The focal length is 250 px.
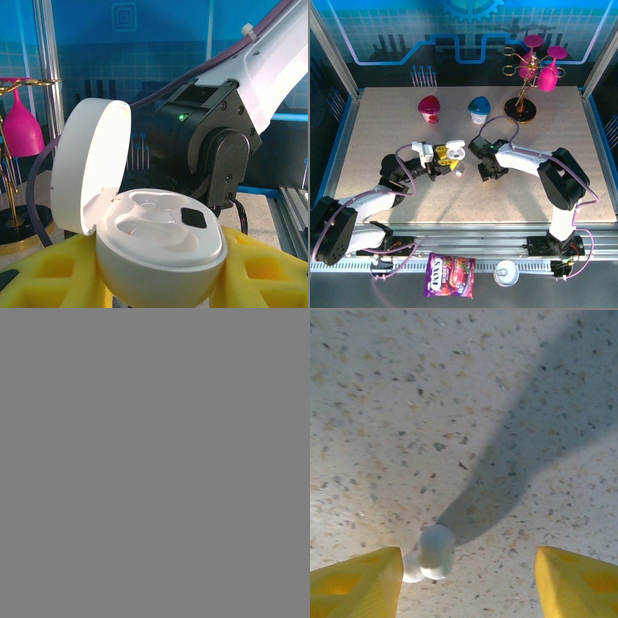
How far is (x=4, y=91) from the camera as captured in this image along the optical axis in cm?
43.3

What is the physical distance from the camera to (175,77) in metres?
0.720

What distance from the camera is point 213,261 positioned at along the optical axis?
71 mm

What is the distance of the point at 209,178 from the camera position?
0.168 metres

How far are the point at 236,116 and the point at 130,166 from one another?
2.232ft

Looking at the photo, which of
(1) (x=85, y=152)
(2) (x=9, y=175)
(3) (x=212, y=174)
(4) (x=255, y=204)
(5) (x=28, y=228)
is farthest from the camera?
(4) (x=255, y=204)

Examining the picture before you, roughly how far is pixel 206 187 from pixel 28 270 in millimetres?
125

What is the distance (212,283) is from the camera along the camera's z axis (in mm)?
72

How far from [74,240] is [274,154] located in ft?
2.355

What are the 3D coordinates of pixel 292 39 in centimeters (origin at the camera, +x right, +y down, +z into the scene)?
(11.2, -9.3, 19.8)

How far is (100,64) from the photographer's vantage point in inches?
30.38

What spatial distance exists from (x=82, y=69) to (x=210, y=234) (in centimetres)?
81.1

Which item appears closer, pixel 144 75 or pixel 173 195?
pixel 173 195

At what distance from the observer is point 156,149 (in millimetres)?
211

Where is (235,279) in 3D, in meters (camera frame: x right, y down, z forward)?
(0.021, 0.032, 0.064)

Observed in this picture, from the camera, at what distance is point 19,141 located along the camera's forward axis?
1.763ft

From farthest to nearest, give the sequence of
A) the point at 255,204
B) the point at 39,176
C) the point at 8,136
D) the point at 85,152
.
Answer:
the point at 39,176 > the point at 255,204 > the point at 8,136 > the point at 85,152

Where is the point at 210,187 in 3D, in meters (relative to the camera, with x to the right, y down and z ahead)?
(0.038, 0.023, 0.169)

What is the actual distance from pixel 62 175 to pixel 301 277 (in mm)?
72

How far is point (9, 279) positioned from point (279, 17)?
25.5cm

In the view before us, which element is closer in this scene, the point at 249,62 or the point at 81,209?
the point at 81,209

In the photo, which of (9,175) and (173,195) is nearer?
(173,195)

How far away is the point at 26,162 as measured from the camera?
777 millimetres
